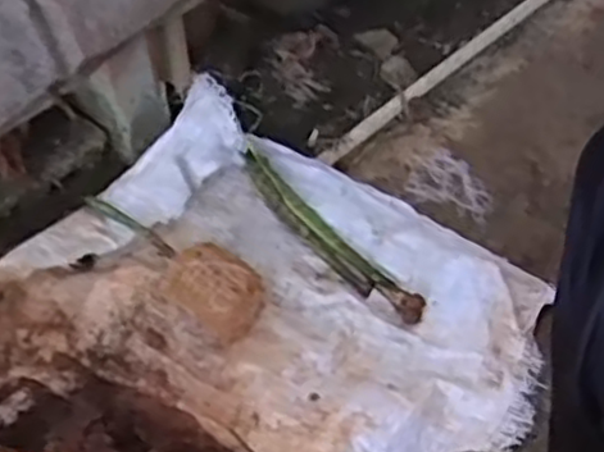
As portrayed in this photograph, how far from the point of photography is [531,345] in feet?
2.762

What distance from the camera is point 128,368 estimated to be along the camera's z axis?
2.823 ft

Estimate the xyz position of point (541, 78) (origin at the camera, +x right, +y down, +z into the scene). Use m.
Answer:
(0.318, -0.195, 1.124)

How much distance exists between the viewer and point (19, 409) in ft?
2.710

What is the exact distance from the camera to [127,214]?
0.970m

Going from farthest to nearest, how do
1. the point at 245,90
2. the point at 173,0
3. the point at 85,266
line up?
1. the point at 245,90
2. the point at 85,266
3. the point at 173,0

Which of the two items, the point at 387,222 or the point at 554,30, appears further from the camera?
the point at 554,30

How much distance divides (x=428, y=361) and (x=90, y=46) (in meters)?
0.445

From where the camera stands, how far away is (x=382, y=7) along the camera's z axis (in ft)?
3.990

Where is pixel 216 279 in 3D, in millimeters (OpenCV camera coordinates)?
(-84, 53, 862)

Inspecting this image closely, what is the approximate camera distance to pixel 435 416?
0.821 metres

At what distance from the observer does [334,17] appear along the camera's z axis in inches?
47.19

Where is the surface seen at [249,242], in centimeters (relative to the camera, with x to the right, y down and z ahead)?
(-5.7, 1.8, 95.7)

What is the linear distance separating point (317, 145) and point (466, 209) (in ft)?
0.645

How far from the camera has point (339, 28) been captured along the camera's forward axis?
1.185 m

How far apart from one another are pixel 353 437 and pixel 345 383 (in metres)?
0.066

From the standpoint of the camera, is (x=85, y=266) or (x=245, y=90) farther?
(x=245, y=90)

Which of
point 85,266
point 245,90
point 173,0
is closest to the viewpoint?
point 173,0

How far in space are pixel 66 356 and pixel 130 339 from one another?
63 millimetres

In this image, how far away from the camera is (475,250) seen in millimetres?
928

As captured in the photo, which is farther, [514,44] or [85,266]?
[514,44]

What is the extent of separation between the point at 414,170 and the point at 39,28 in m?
0.479

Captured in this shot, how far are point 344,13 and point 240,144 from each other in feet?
1.011
